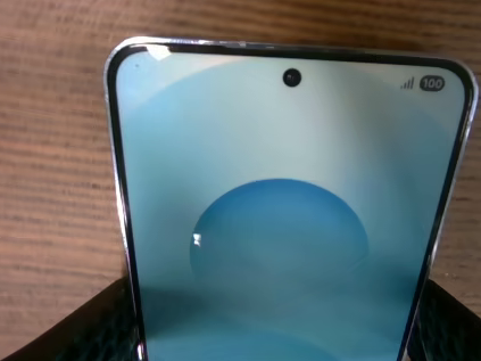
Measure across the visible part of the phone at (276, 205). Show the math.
Physical size ~ 6.8 cm
Opposite edges: (118, 205), (446, 205)
Size in pixels = 446 - 118 = 328 px
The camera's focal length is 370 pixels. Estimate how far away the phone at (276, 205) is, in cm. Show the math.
Depth = focal length * physical size / size in pixels = 370 * 6.8 / 328 = 7.7 cm
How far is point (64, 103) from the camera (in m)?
0.078
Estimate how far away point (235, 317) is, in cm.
8.6
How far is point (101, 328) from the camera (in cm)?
7.8
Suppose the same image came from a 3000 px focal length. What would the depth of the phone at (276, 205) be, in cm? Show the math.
Depth = focal length * physical size / size in pixels = 3000 * 6.8 / 328 = 62.2 cm
